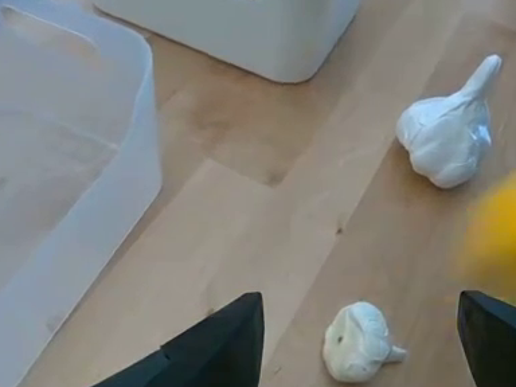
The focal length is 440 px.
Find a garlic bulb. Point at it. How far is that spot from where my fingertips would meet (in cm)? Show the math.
Where the fingertips would meet: at (359, 318), depth ~ 11.0 cm
Garlic bulb: at (359, 350), depth ~ 19.2 cm
Forward = object depth - fingertip depth = 19.2 - 11.0 = 8.2 cm
Right of the fingertips ~ 0.8 cm
Down from the fingertips ~ 2.8 cm
Total distance = sqrt(forward**2 + right**2 + down**2) = sqrt(8.2**2 + 0.8**2 + 2.8**2) = 8.7 cm
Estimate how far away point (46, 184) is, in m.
0.239
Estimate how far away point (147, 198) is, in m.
0.235
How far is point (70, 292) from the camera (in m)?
0.206
